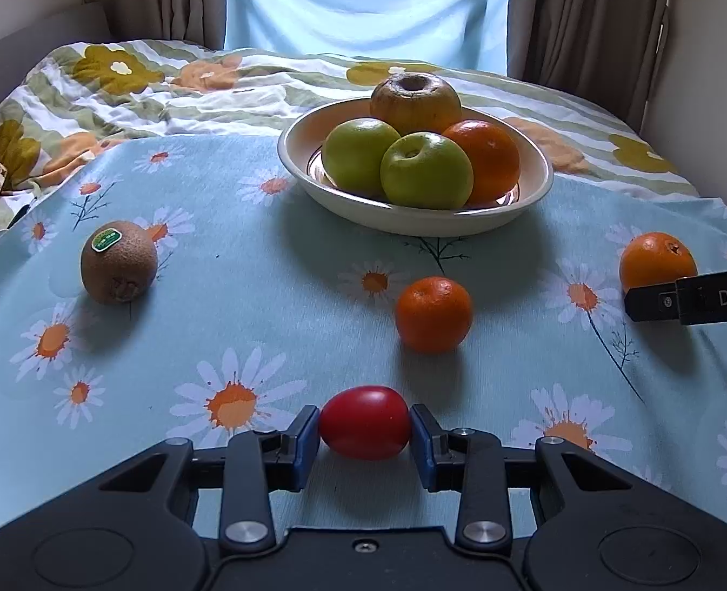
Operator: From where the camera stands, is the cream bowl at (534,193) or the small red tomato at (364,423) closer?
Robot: The small red tomato.
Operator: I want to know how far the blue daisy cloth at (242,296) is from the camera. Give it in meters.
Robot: 0.214 m from the camera.
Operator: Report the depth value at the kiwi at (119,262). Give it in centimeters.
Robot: I'd estimate 19.0 cm.
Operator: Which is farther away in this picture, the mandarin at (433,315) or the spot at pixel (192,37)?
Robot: The spot at pixel (192,37) is the more distant one.
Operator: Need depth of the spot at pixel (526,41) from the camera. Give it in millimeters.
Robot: The spot at pixel (526,41) sits about 1144 mm away.
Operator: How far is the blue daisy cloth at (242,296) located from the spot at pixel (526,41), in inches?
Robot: Estimated: 57.3 in.
